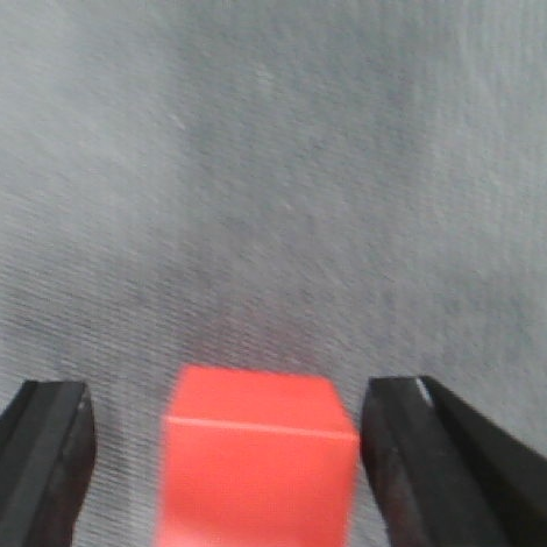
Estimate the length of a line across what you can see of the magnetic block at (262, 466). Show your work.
Physical size ≈ 3.2 cm
Opposite edges: (163, 461), (355, 472)
Apparent size = √((355 − 163)² + (472 − 461)²) = 192 px
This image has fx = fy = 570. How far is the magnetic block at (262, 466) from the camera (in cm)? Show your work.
Depth = focal length × physical size / apparent size = 570 × 3.2 / 192 = 9.5 cm
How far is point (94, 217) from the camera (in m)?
0.124
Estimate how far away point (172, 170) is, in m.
0.123
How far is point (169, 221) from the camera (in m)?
0.124
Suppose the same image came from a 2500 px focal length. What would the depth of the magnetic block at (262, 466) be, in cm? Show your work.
Depth = focal length × physical size / apparent size = 2500 × 3.2 / 192 = 41.7 cm
